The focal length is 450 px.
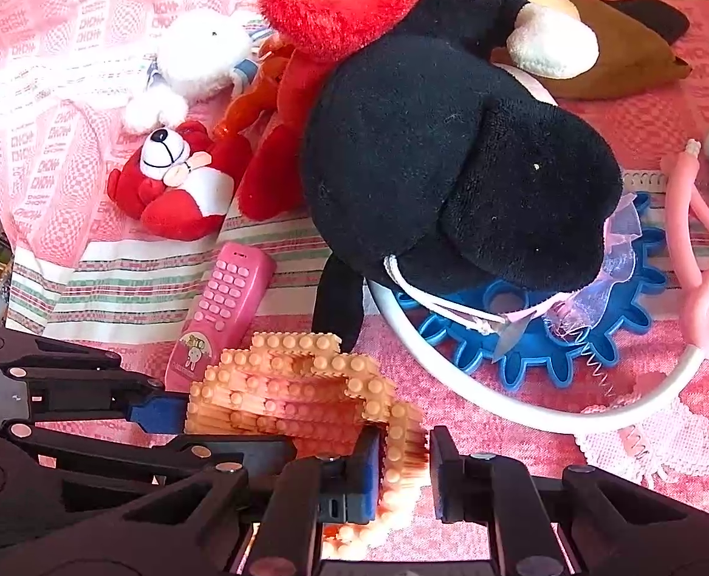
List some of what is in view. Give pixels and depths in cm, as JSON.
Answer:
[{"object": "black plush", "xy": [456, 177], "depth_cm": 11.7}]

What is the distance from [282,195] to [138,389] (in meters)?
0.11

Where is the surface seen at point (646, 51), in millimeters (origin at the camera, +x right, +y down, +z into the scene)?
(154, -136, 187)

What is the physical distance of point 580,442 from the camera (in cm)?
14.7

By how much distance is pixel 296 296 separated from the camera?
236mm

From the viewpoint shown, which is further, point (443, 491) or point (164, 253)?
point (164, 253)

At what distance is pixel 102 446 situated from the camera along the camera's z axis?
0.387 feet

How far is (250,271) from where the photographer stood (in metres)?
0.24

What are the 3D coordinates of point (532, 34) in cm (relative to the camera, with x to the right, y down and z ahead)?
(5.5, -8.5, 12.4)

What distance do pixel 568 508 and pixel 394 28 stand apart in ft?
0.50

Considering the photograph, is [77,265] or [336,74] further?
[77,265]

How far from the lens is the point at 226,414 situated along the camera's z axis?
6.29 inches

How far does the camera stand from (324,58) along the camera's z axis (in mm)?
143

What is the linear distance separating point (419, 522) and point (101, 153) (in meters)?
0.40

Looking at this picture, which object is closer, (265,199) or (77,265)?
(265,199)

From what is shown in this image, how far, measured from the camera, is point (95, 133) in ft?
1.21

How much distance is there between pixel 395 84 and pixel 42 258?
1.219 feet

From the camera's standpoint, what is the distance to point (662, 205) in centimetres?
17.3
